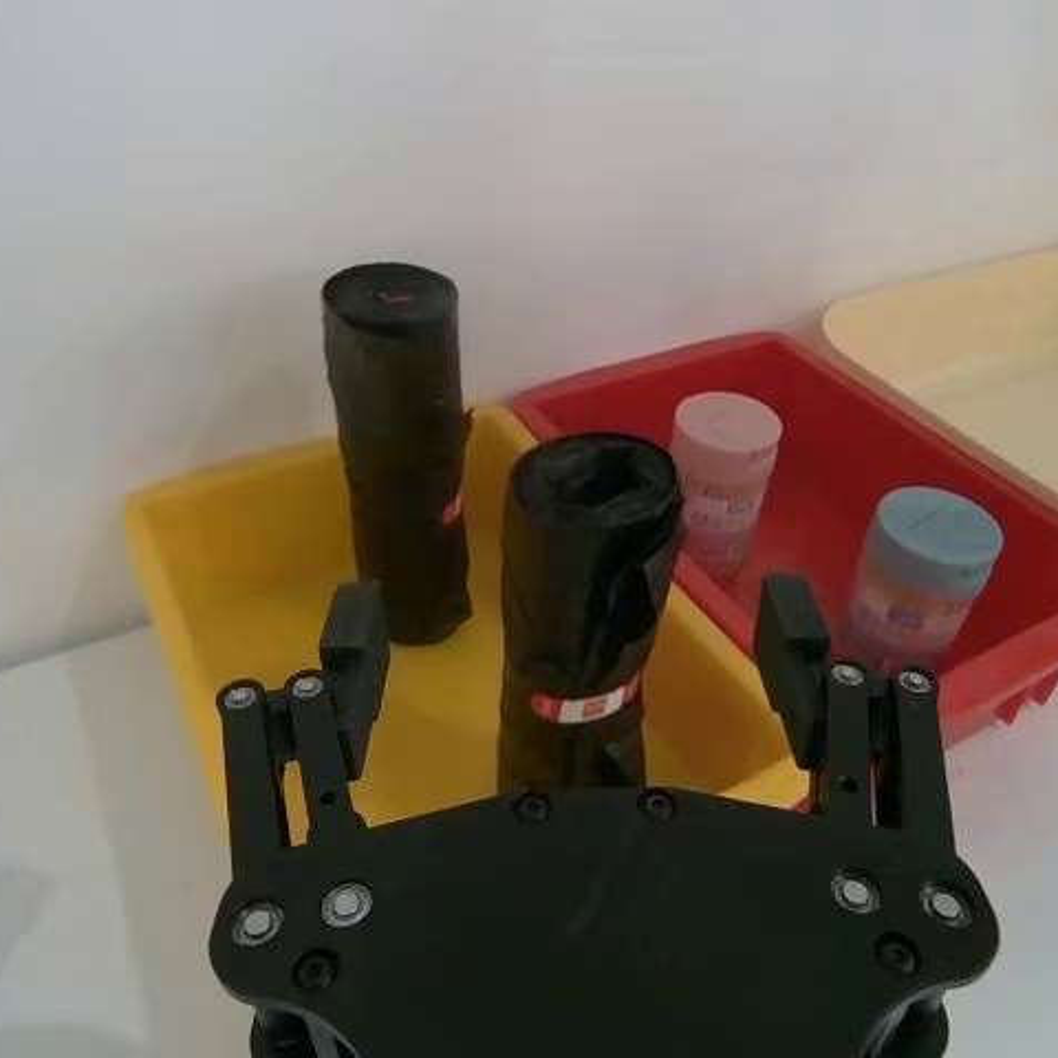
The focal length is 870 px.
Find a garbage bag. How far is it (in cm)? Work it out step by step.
Location: (587, 607)
Opposite edges: (504, 611), (663, 615)
Size in the image = sqrt((663 - 504)^2 + (615 - 611)^2) = 159 px
Real size: about 4.5 cm
Distance from the camera = focal length * real size / size in the image = 870 * 4.5 / 159 = 24.6 cm
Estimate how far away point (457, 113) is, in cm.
34.3
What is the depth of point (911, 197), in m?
0.530
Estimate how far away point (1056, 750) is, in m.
0.385
